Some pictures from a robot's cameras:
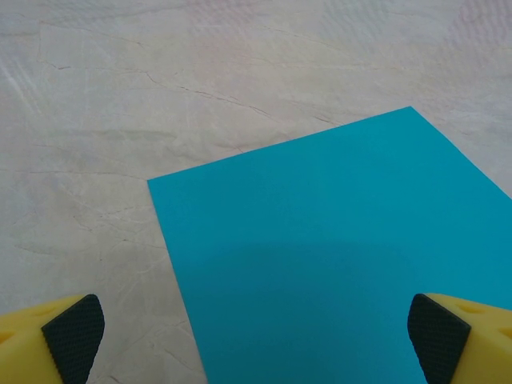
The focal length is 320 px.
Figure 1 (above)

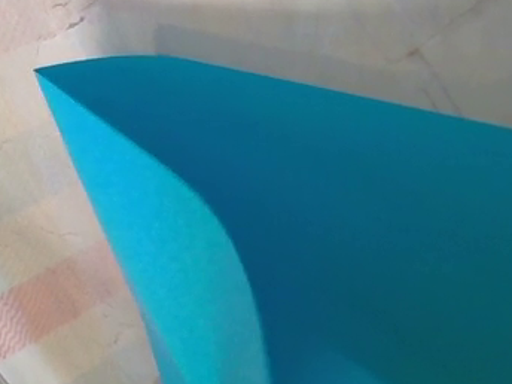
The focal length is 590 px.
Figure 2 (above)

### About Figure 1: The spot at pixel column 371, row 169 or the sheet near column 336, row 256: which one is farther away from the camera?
In terms of distance to the camera, between the spot at pixel column 371, row 169 and the sheet near column 336, row 256 the larger belongs to the spot at pixel column 371, row 169.

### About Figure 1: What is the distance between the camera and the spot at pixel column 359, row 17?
From the lens, the spot at pixel column 359, row 17 is about 31.3 cm away.

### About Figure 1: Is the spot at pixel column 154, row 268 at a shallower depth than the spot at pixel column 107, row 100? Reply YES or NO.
YES

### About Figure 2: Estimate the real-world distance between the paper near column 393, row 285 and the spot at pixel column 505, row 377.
A string stretched from the paper near column 393, row 285 to the spot at pixel column 505, row 377 would measure 1.8 cm.

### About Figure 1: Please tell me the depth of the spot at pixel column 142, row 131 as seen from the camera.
The depth of the spot at pixel column 142, row 131 is 20.7 cm.

